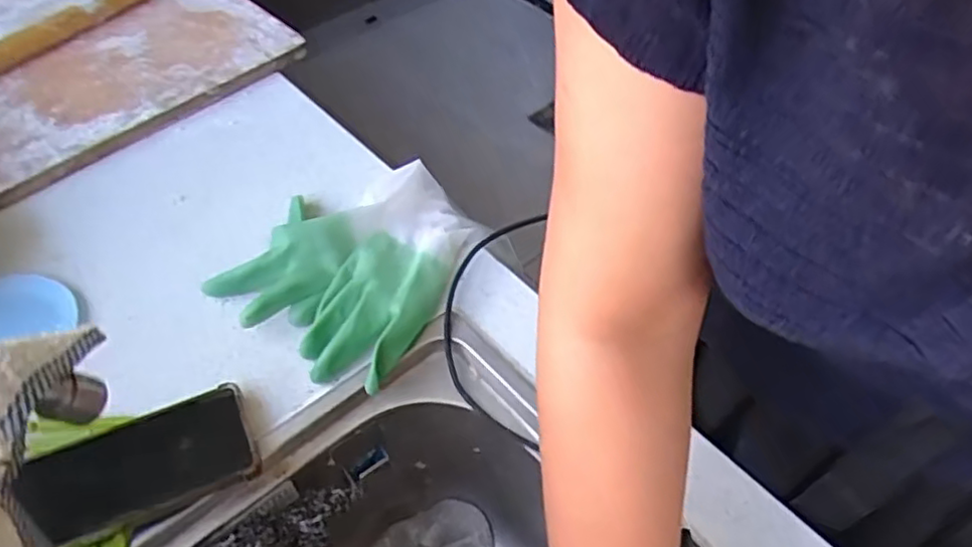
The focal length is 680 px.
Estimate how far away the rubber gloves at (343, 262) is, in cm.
58.0
